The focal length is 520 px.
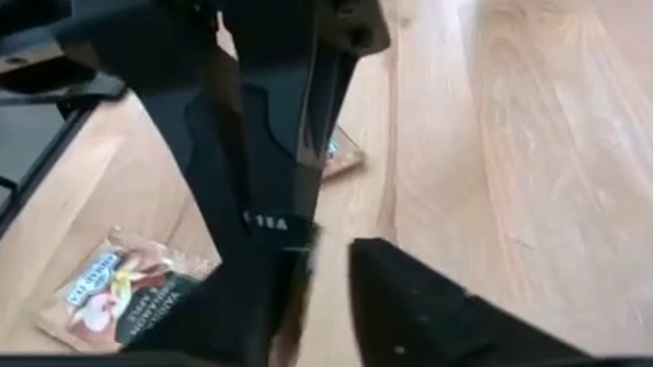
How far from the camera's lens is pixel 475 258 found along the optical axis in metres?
0.247

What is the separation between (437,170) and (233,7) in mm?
202

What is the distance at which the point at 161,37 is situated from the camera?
0.369 feet

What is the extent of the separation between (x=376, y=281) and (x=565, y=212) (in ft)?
0.655

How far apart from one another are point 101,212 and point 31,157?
0.099 meters

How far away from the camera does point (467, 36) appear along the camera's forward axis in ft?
1.286

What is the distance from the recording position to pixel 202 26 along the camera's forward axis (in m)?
0.127

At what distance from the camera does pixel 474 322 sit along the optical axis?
0.071 meters

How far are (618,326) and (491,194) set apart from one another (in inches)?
3.20

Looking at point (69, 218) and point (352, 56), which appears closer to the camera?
point (352, 56)

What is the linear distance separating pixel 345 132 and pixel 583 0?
222mm

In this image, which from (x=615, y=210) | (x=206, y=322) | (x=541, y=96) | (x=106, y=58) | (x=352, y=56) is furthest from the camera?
(x=541, y=96)

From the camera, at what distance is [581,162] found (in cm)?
28.3

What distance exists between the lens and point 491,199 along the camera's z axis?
10.70 inches

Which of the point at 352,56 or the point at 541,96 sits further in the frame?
the point at 541,96

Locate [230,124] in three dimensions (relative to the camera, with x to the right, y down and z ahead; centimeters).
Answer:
(-2.4, -1.5, 12.7)

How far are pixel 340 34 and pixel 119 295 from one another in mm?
181

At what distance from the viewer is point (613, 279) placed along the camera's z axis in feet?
0.762

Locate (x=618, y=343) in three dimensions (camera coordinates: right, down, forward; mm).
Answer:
(108, 60, 212)

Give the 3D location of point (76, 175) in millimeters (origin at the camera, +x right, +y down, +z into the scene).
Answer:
(-166, -5, 327)

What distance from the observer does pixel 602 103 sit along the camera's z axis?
317 mm

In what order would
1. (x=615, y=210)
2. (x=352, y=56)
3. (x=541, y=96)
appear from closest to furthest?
(x=352, y=56), (x=615, y=210), (x=541, y=96)

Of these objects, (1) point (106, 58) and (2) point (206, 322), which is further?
(1) point (106, 58)
